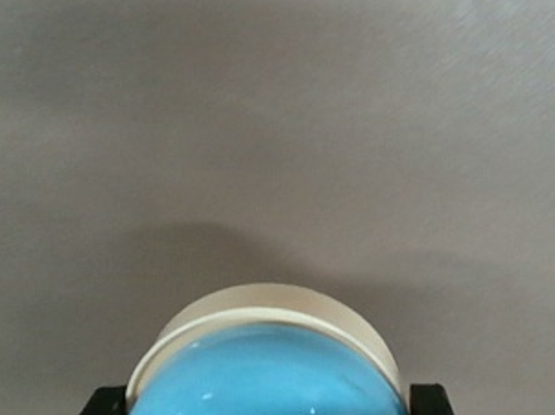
Work out how far the spot at x=522, y=107 is from the camera's viewpoint. Roughly is fine. 188 millimeters.
nearer the camera? the spot at x=198, y=71 or the spot at x=146, y=410 The spot at x=146, y=410 is closer to the camera.
What distance separates the spot at x=26, y=371 from the camera? Roughly is fine. Around 219 millimeters.
What distance separates the spot at x=30, y=32 from the camera? Roughly is fine. The depth is 194 millimeters.
Less than 300 millimeters from the camera: is that where the spot at x=489, y=209 is? yes
depth from camera for the spot at x=283, y=146
Roughly is fine. It's about 196 millimeters away.
